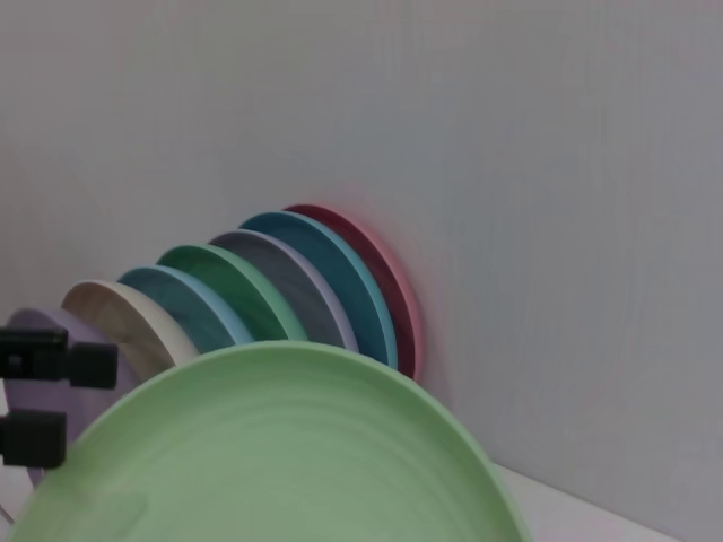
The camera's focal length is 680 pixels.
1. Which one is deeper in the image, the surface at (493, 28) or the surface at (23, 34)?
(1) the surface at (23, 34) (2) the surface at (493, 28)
1
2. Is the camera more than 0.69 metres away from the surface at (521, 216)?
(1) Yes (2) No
2
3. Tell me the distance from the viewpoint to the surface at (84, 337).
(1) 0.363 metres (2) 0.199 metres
1
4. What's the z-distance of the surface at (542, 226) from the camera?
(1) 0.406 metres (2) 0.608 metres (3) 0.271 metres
1
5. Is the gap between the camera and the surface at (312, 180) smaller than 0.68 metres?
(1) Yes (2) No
1
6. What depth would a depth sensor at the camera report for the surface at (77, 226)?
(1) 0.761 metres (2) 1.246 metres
1
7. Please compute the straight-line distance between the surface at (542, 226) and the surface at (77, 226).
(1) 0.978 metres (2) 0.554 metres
2
